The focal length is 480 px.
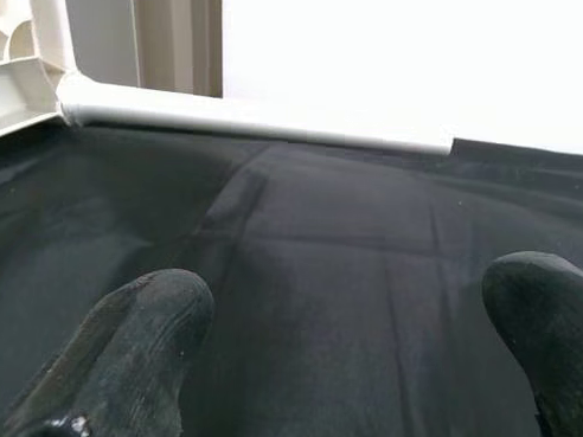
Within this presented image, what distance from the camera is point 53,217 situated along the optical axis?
0.992ft

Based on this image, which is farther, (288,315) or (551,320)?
(288,315)

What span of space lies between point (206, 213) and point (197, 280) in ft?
0.80

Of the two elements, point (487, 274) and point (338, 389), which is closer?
point (487, 274)

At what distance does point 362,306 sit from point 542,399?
15.8 cm

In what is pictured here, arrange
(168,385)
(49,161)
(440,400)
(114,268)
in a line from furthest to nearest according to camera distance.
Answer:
(49,161) > (114,268) > (440,400) > (168,385)

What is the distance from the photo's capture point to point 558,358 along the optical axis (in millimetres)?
74

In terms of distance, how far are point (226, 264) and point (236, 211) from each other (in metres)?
0.08

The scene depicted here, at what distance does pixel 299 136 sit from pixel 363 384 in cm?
38.7

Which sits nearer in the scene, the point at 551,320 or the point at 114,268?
the point at 551,320

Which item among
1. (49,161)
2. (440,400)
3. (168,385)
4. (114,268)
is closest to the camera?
(168,385)

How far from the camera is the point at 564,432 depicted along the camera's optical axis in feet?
0.23

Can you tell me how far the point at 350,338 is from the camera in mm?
211

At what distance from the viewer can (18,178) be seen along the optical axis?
359 millimetres

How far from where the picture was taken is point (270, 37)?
54.1cm

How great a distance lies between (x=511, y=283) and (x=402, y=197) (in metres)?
0.32

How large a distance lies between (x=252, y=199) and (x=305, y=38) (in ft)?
0.84

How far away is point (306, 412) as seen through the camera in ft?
0.57

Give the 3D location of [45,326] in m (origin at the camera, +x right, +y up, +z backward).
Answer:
(-0.102, -0.045, -0.201)

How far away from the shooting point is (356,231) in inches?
12.68

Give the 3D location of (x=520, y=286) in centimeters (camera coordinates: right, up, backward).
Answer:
(4.2, -1.2, -8.6)

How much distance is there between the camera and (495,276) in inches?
3.71

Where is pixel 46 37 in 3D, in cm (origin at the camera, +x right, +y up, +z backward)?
(-20.2, 15.0, -40.7)
